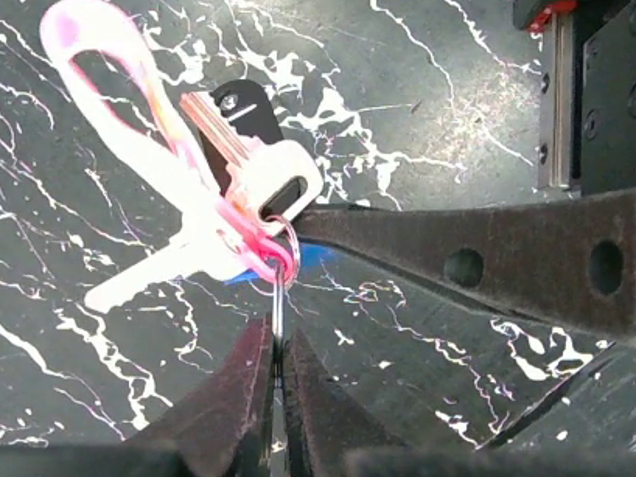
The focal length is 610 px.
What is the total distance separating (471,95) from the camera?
1.162ft

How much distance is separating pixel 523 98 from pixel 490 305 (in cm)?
27.1

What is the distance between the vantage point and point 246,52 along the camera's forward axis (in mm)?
346

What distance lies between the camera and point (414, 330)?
0.41 meters

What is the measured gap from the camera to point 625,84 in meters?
0.12

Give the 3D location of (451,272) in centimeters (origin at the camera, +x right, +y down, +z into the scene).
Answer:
(2.6, 0.7, 12.1)

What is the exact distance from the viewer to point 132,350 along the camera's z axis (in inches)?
16.23

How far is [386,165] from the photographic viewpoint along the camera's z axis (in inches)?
14.48

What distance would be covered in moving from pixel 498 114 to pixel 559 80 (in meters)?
0.20

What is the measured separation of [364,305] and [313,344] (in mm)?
44

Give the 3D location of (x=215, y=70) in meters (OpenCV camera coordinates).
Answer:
(-0.059, -0.097, 0.350)

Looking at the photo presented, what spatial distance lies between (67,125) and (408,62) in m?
0.20

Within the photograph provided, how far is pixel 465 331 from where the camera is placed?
406 millimetres

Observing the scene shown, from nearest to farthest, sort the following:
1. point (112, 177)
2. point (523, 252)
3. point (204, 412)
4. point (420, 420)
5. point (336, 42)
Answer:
point (204, 412), point (523, 252), point (336, 42), point (112, 177), point (420, 420)

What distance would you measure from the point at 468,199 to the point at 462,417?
0.515ft

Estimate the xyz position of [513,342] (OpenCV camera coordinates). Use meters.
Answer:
(0.129, 0.069, 0.408)

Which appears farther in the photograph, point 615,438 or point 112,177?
point 615,438

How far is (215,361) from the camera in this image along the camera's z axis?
41.5 centimetres

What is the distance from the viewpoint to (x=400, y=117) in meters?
0.36

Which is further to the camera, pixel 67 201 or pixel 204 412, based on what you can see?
pixel 67 201

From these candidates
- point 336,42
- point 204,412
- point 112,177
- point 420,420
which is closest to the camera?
point 204,412

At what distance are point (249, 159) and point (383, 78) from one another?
0.704 ft

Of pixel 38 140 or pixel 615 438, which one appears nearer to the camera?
pixel 38 140
